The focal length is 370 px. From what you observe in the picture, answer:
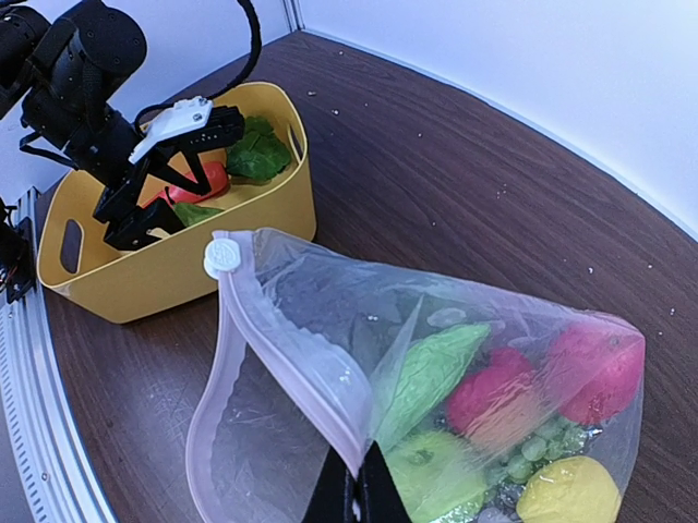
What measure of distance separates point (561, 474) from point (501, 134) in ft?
1.385

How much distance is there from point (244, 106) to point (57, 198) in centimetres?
26.1

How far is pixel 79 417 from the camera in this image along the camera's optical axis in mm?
313

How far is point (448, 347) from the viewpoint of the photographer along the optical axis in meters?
0.244

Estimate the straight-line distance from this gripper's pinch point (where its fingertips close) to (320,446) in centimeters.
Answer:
22.1

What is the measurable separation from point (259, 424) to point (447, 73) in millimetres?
578

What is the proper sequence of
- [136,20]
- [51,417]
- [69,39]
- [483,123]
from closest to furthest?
1. [69,39]
2. [51,417]
3. [483,123]
4. [136,20]

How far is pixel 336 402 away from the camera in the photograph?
0.082 metres

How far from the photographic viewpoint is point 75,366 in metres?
0.349

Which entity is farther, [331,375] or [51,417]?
[51,417]

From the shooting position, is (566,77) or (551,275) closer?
(551,275)

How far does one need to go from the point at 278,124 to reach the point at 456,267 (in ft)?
0.866

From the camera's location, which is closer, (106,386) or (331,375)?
(331,375)

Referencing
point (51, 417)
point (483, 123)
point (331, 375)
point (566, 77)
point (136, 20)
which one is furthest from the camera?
point (136, 20)

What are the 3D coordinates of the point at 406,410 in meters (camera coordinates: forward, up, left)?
(0.232, -0.101, -0.035)

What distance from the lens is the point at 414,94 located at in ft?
1.756

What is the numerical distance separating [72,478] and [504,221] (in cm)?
56.4

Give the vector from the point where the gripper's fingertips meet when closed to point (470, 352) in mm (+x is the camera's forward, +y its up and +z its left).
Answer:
(151, -10, -79)

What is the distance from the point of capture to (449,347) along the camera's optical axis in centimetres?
24.3

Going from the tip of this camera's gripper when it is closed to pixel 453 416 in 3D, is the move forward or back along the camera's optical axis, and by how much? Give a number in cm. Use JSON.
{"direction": "forward", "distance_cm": 14.3}

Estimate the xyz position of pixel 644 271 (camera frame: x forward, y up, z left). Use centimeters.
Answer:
(32.6, -1.4, -32.4)

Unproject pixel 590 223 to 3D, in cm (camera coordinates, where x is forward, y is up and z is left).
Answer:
(37.0, 4.1, -27.5)

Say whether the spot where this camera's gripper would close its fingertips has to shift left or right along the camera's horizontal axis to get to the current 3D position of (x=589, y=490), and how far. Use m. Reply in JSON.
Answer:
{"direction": "right", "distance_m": 0.159}

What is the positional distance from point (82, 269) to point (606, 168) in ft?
2.231

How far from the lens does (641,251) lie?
34.1cm

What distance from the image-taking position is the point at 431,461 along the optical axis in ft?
0.718

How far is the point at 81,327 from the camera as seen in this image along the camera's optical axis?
37.8cm
